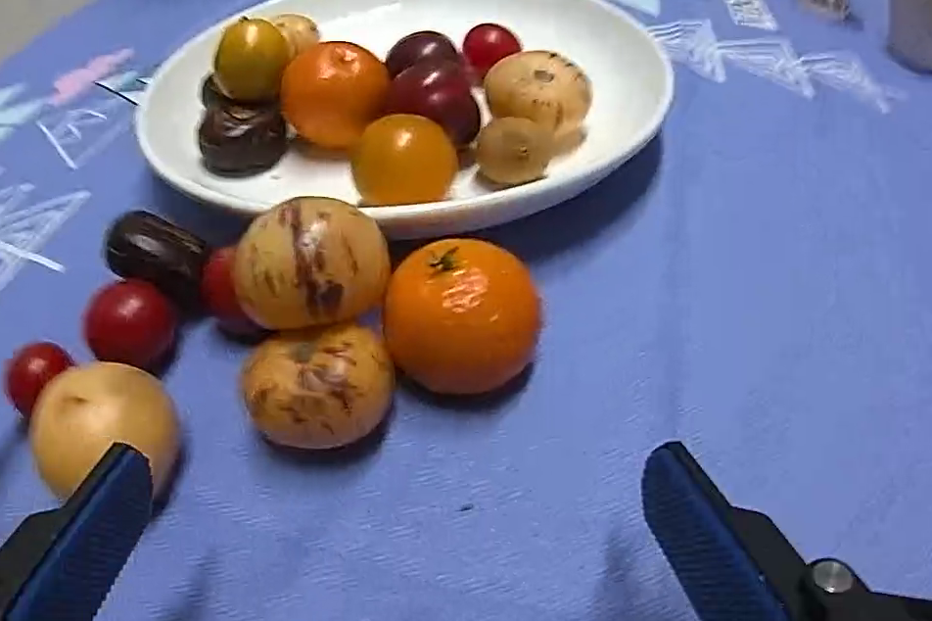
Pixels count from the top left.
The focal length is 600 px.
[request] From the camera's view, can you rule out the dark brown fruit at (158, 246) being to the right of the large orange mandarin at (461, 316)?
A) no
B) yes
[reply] B)
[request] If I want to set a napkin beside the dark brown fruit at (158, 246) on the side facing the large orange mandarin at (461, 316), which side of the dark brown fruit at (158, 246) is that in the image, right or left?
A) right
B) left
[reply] A)
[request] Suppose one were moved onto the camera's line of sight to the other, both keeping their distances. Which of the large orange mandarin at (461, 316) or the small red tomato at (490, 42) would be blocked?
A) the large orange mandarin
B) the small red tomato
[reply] B)
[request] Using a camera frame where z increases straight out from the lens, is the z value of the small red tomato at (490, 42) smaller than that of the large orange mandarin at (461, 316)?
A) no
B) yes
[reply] A)
